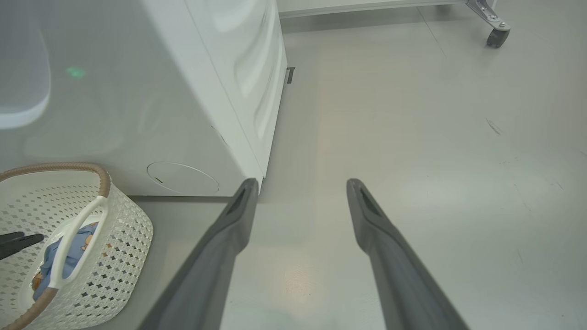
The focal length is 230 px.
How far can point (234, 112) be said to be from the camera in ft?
1.03

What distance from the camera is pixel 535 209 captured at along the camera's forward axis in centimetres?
35.7

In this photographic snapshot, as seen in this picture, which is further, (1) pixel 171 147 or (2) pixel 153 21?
(1) pixel 171 147

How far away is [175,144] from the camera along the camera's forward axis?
11.76 inches

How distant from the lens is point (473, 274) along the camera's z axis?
1.048 ft

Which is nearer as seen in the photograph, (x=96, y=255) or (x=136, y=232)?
(x=96, y=255)

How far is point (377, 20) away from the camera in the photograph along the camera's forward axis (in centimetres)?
86.8

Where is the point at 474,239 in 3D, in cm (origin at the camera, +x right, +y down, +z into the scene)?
(29.1, 9.0, 34.8)

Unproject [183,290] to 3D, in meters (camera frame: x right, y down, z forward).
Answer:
(-0.029, 0.029, 0.060)

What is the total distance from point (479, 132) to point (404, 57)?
0.36 metres

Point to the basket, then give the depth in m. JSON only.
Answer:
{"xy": [114, 229], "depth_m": 0.328}

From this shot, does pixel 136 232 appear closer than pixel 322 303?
No

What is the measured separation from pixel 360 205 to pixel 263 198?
37.1cm

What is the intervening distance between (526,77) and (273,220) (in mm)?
743

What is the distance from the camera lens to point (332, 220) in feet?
1.33

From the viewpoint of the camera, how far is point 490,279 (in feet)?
1.02

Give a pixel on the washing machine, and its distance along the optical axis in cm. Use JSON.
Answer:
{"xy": [137, 92], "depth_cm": 23.0}

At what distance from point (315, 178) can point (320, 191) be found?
0.115 ft

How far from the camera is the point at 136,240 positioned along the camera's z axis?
0.38 metres

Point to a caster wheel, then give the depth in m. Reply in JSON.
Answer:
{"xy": [495, 36], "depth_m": 0.631}
